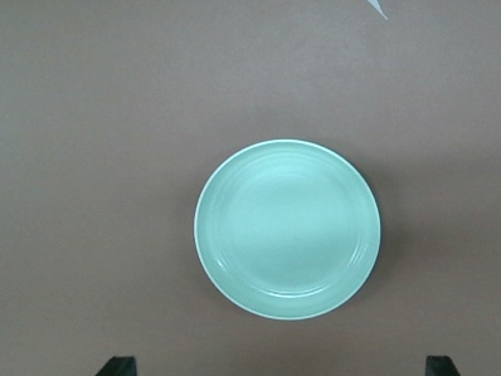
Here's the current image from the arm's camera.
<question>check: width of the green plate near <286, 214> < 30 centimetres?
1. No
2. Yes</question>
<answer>2</answer>
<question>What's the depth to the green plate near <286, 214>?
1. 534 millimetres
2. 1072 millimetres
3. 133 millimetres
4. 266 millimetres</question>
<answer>1</answer>
